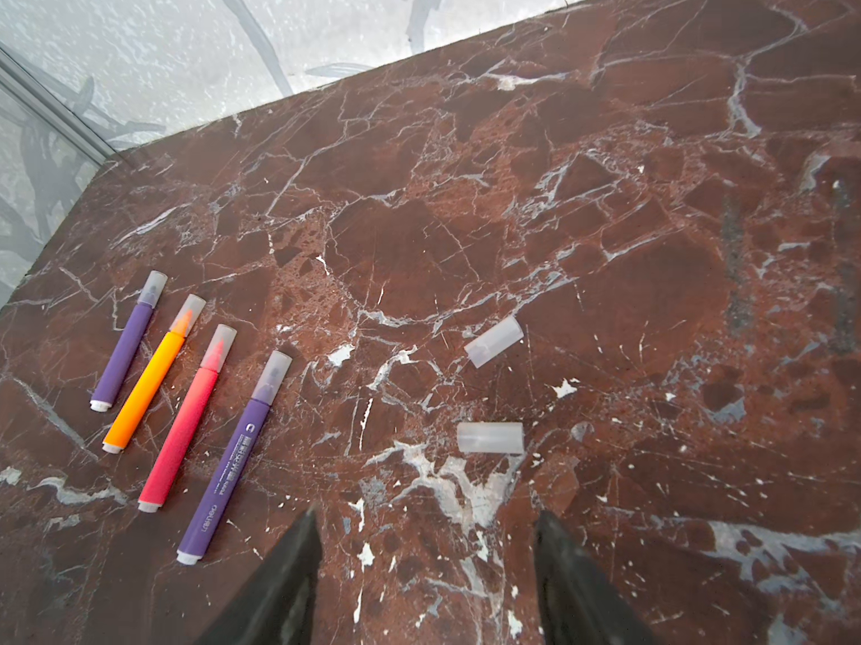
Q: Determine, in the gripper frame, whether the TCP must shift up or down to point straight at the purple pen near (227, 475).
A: To aim directly at the purple pen near (227, 475), the end effector must shift, in its own frame, down.
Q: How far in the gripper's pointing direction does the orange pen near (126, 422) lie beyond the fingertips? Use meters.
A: 0.174 meters.
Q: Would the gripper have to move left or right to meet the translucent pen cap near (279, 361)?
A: Left, no doubt.
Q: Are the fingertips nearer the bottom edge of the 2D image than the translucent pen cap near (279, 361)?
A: Yes.
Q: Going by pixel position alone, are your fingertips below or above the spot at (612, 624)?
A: The fingertips appear above the spot at (612, 624) in the picture.
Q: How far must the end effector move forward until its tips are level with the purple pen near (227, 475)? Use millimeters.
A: Approximately 117 millimeters.
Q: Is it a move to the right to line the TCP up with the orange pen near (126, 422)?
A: no
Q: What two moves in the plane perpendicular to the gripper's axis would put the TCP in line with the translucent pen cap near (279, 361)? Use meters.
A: Go 0.111 meters to the left and 0.072 meters down.
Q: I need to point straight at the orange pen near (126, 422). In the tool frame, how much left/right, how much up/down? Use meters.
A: Aligning the claw with the orange pen near (126, 422) in the gripper frame takes 0.244 meters to the left and 0.126 meters down.
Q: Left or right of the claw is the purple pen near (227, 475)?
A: Left, no doubt.
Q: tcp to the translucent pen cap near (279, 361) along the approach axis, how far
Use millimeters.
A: Estimated 178 millimeters.
